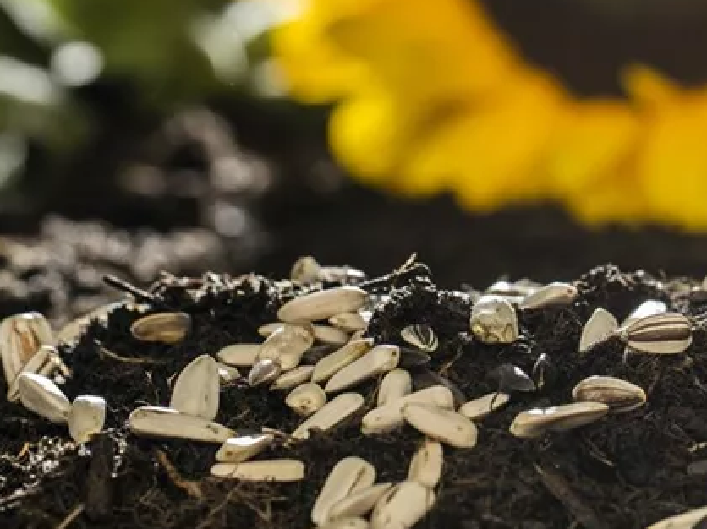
Is the distance from the camera to point (652, 41) smaller than the distance from the camera to the white sunflower seed seen at (176, 425)? Yes or no?
Answer:
No
Give me the range from the camera to point (609, 75). I need it in inches. Reply in plain English.
Answer:
18.3 inches, roughly.
Going by depth from the camera, is point (650, 480) the nearer one relative to point (210, 147)? Yes or no?
Answer:
Yes
Please compute the straight-line distance between point (609, 75) and the white sunflower seed seen at (176, 425). I need it in inches. Reply in plain English.
Answer:
Close to 6.6 inches.
How far apart are point (650, 480) and point (652, 41) in real space, point to point (inches)? Reply in plain English.
Answer:
About 6.8 inches, straight-line.
